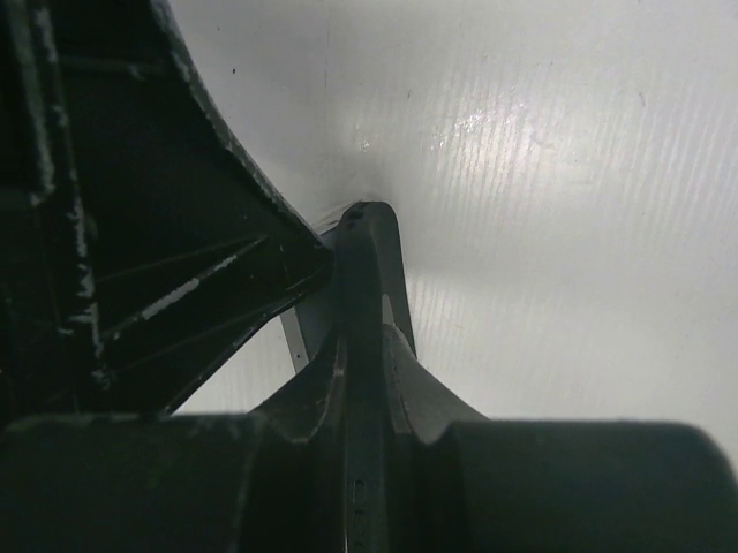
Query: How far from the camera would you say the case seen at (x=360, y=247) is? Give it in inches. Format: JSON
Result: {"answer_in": 5.3}
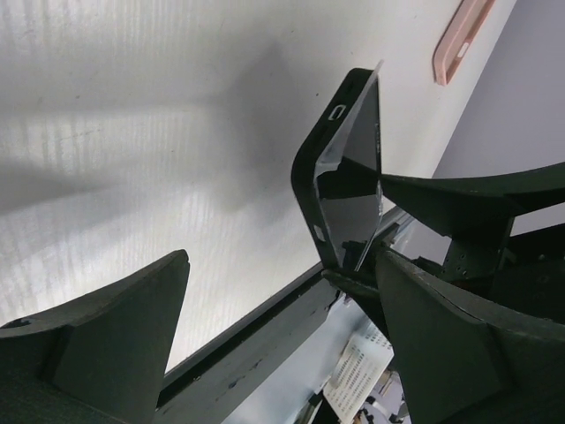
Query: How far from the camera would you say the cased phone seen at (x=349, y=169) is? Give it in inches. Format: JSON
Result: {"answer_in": 6.8}
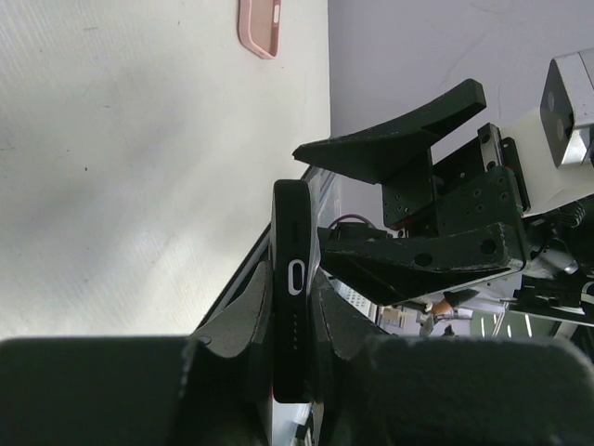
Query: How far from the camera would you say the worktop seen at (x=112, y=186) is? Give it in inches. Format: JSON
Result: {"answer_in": 9.5}
